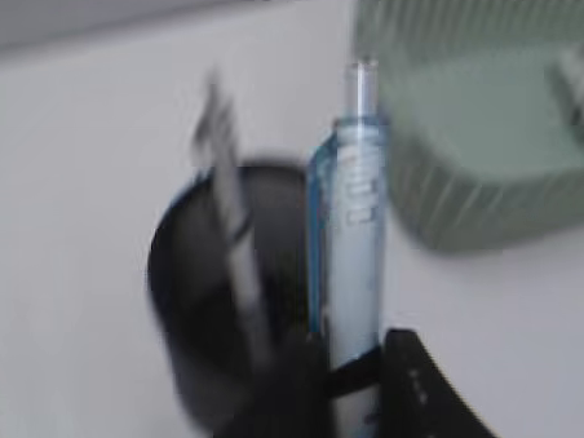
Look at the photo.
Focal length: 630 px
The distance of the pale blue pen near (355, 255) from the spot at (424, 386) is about 24 millimetres.
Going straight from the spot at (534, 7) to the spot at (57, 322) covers 343 millimetres.
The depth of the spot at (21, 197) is 339 millimetres.
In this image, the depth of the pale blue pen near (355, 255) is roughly 105 millimetres.
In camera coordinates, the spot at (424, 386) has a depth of 93 millimetres.
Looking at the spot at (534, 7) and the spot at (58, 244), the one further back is the spot at (534, 7).
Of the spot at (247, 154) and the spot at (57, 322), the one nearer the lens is the spot at (57, 322).
